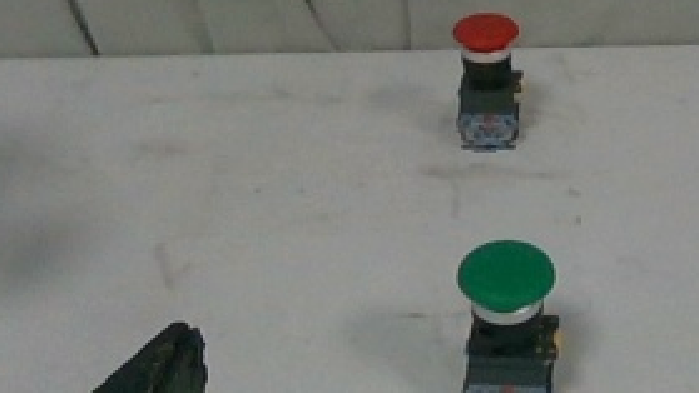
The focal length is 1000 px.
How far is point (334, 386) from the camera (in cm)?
44.7
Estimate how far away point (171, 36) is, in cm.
71.9
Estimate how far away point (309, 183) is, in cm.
58.4
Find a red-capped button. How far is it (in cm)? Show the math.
Pixel: (479, 31)
Endpoints: (454, 32), (517, 32)
Size in pixels = 517 - 454 = 63 px
Actual size: about 3.6 cm
Depth = focal length * actual size / size in pixels = 1000 * 3.6 / 63 = 57.1 cm
